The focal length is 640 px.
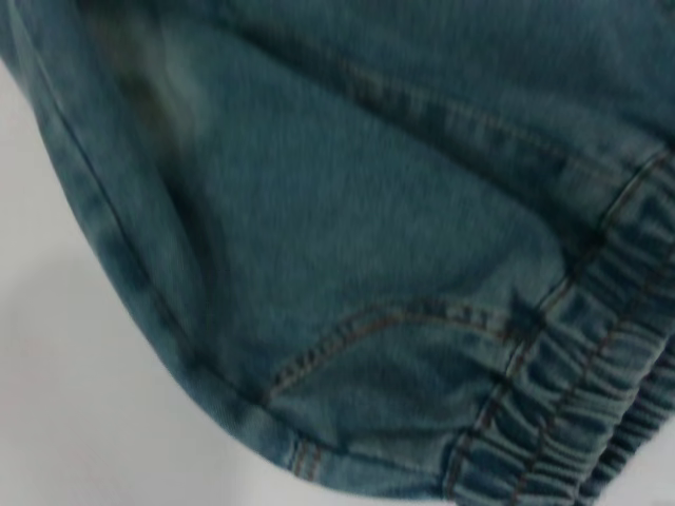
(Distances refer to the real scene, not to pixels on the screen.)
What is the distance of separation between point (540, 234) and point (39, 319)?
25.7 centimetres

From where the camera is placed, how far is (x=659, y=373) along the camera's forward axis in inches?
9.72

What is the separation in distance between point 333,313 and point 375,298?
0.068 ft

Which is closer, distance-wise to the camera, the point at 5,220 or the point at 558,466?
the point at 558,466

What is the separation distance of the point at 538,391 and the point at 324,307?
0.099 meters

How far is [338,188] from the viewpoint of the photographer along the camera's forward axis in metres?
0.300

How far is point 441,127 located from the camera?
29.3 cm

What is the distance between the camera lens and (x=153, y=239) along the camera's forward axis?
0.316 m

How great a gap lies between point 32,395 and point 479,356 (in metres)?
0.226

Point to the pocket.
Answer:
(402, 348)

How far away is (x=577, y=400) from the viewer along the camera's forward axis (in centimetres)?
25.2

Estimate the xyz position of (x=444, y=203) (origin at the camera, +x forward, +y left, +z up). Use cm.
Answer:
(28.5, -4.5, 2.3)

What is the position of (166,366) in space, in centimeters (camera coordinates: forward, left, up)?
(30.7, 8.5, -5.4)

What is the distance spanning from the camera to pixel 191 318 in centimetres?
31.0

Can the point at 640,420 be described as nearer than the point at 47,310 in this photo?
Yes

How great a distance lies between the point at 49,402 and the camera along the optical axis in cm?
32.5

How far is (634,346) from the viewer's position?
9.80 inches
